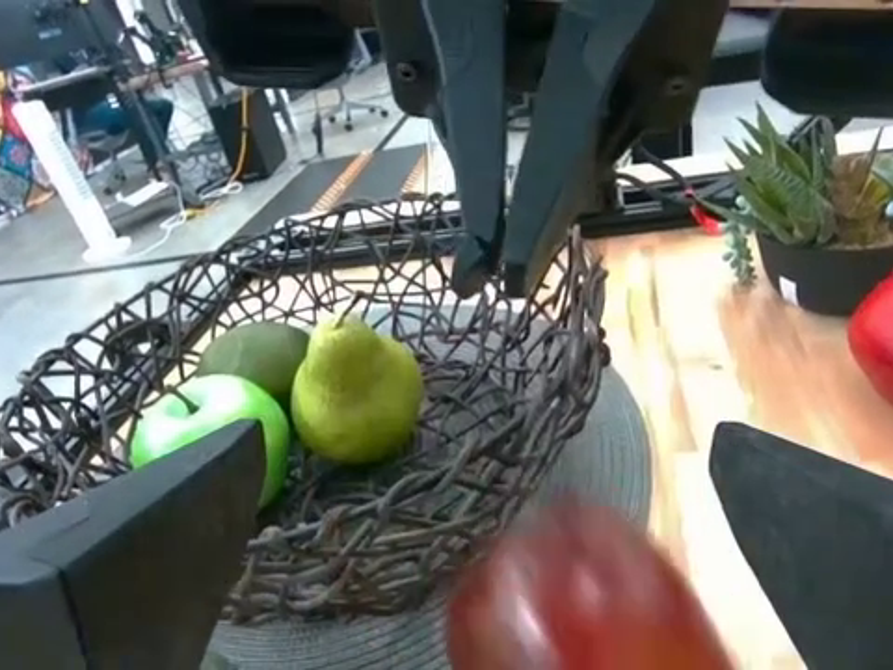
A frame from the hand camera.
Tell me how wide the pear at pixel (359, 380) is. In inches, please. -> Maybe 2.8 inches.
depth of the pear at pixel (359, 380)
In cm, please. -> It's 32.6 centimeters away.
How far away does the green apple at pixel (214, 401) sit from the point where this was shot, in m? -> Somewhere near 0.321 meters.
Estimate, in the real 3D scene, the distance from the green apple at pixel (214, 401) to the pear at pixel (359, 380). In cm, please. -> Estimated: 7.8 centimeters.
